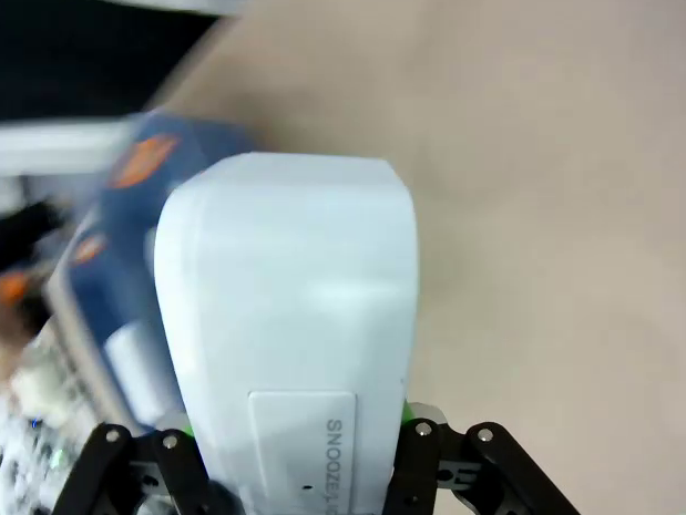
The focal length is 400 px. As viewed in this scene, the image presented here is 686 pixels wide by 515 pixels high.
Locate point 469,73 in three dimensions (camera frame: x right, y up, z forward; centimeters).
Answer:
(8.9, 13.0, 25.3)

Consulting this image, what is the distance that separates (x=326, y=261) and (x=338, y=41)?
0.980 feet

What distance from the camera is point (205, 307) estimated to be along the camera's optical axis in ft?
0.218

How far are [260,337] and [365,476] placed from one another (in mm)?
45

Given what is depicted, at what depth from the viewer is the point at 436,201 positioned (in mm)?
294

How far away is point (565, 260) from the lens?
0.248 metres

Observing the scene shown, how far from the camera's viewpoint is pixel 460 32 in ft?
0.812

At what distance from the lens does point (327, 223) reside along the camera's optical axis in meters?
0.067

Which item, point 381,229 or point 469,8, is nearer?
point 381,229

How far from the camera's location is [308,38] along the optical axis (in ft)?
1.044

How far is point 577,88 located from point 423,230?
6.19 inches

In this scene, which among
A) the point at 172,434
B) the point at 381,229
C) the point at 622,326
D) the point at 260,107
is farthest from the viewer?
the point at 260,107

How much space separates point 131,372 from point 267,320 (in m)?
0.503

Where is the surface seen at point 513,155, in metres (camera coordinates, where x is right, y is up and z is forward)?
(0.117, 0.070, 0.252)

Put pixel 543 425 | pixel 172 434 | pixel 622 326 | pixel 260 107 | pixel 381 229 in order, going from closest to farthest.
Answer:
pixel 381 229 → pixel 172 434 → pixel 622 326 → pixel 543 425 → pixel 260 107

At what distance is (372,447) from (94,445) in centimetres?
7.1

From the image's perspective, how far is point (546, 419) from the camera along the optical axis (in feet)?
0.915

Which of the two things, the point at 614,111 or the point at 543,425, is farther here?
the point at 543,425

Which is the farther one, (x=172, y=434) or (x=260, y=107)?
(x=260, y=107)

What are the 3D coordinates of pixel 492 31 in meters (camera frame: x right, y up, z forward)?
(0.103, 0.157, 0.234)

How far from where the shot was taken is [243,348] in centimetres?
6.9

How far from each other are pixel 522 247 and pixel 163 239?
25.4 centimetres

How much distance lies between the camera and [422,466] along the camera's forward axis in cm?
8.5
